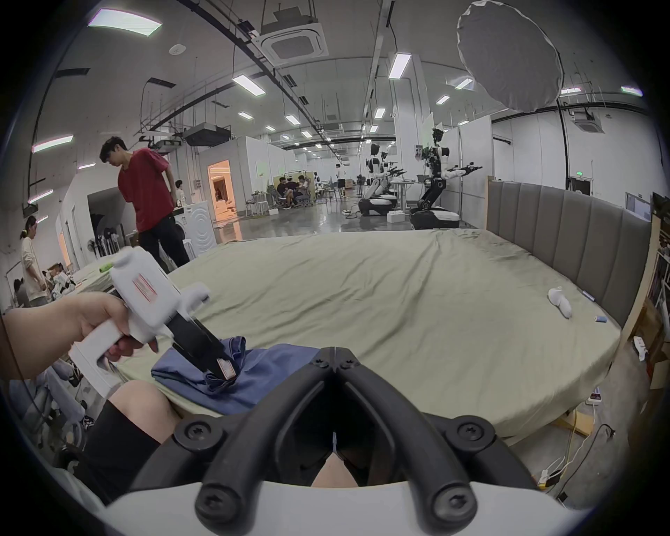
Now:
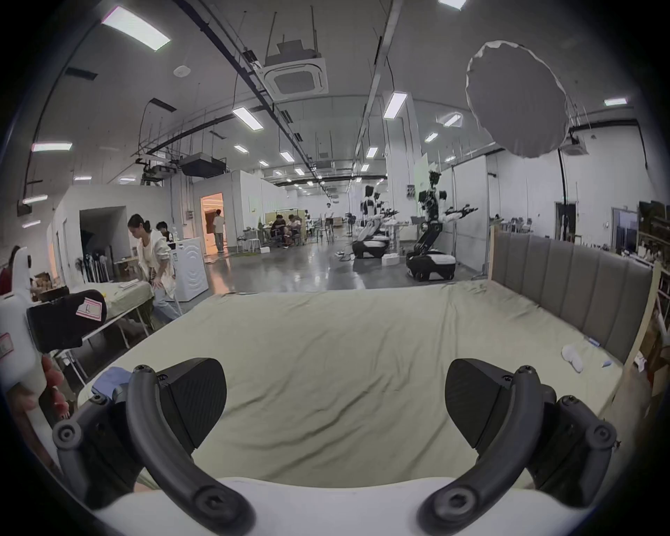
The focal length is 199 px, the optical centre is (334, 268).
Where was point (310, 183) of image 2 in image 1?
[319, 146]
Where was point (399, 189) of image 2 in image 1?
[408, 149]
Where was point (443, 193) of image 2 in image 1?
[446, 149]
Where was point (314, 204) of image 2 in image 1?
[325, 167]
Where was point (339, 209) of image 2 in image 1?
[350, 171]
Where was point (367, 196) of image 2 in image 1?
[373, 154]
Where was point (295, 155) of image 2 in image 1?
[301, 118]
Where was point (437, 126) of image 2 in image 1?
[448, 89]
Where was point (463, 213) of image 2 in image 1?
[466, 170]
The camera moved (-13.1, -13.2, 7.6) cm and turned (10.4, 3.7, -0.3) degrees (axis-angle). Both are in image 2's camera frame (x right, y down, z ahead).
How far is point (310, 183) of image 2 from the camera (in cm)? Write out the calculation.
Same point in image 1: (319, 146)
Lens distortion: too large to triangulate
Depth by eye ≈ 765.9 cm
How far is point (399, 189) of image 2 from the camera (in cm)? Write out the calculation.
Same point in image 1: (408, 149)
Lens distortion: too large to triangulate
Depth by eye ≈ 580.0 cm
